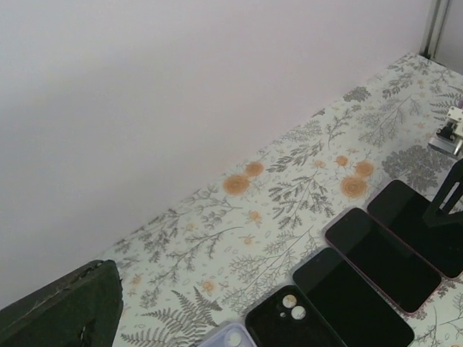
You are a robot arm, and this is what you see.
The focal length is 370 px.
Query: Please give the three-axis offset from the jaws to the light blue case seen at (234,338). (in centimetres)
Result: left by 6.6 cm; down by 30.7 cm; forward by 21.9 cm
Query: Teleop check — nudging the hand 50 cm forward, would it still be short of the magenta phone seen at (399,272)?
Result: no
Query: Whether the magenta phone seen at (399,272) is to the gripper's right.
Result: yes
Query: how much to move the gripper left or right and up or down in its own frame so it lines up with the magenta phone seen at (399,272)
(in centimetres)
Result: right by 13.4 cm; down by 26.7 cm
